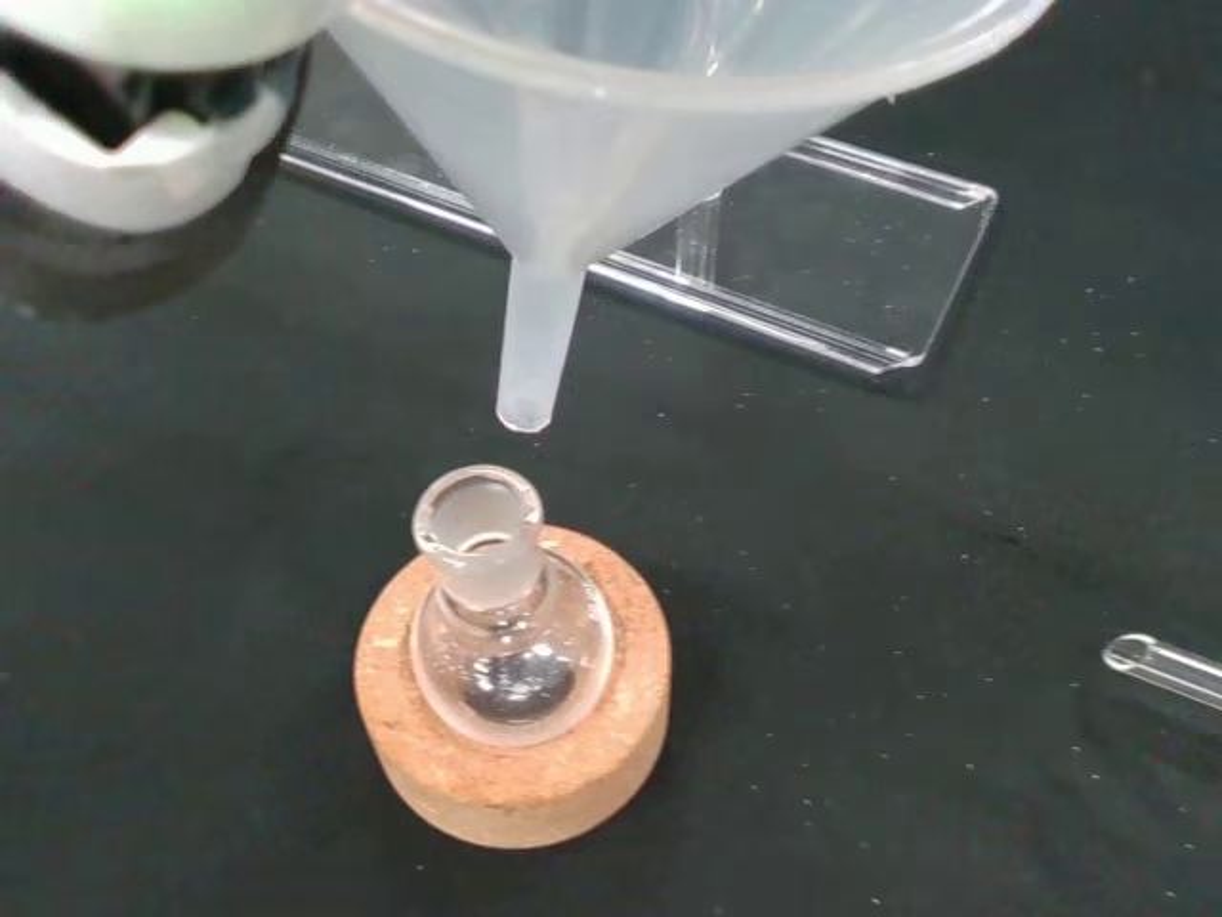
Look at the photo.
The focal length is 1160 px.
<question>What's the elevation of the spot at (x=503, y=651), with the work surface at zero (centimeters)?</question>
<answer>Measured up from the work surface, the spot at (x=503, y=651) is at 4.8 centimetres.</answer>
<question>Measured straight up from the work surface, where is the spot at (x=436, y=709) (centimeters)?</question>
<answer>The spot at (x=436, y=709) is 3.2 centimetres above the work surface.</answer>
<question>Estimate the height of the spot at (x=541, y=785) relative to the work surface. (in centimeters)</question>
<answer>Relative to the work surface, the height of the spot at (x=541, y=785) is 2.9 centimetres.</answer>
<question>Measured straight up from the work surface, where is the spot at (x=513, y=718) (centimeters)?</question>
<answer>Relative to the work surface, the height of the spot at (x=513, y=718) is 3.3 centimetres.</answer>
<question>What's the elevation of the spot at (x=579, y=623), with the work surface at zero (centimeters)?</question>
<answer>Measured up from the work surface, the spot at (x=579, y=623) is at 4.2 centimetres.</answer>
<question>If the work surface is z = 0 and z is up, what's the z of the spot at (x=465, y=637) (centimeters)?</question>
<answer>The spot at (x=465, y=637) is 5.2 centimetres above the work surface.</answer>
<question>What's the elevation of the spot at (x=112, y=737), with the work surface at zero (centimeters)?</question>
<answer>Relative to the work surface, the height of the spot at (x=112, y=737) is 0.0 centimetres.</answer>
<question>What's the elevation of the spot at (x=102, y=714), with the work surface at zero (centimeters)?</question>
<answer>The spot at (x=102, y=714) is 0.0 centimetres above the work surface.</answer>
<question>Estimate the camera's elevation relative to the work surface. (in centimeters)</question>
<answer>The camera is 29.2 centimetres above the work surface.</answer>
